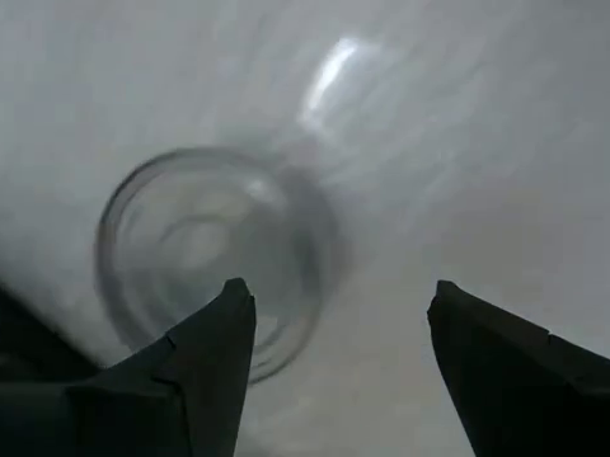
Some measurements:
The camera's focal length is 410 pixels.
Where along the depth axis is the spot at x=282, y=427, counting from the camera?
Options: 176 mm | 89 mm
176 mm

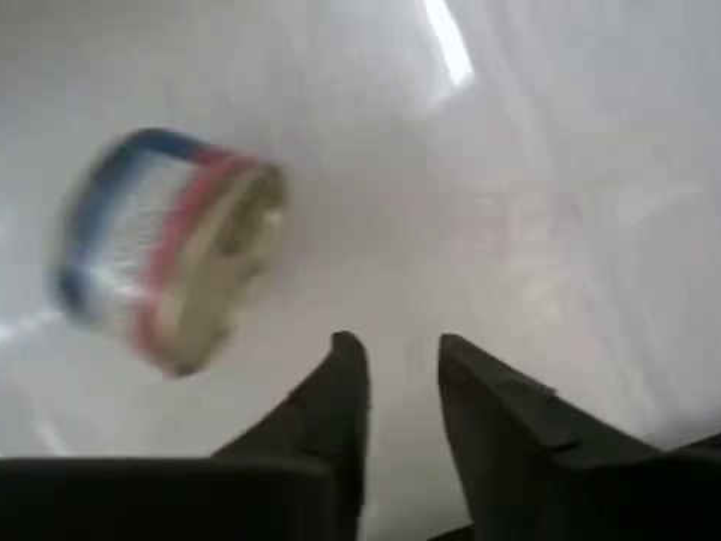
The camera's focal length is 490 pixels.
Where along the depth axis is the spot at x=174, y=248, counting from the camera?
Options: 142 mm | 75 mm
142 mm

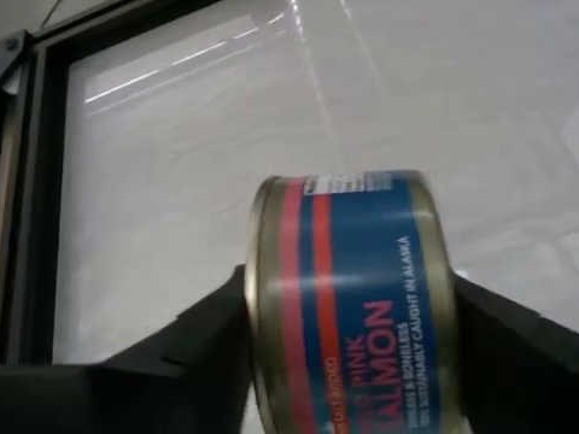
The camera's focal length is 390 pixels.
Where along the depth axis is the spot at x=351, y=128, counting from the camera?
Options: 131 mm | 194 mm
194 mm

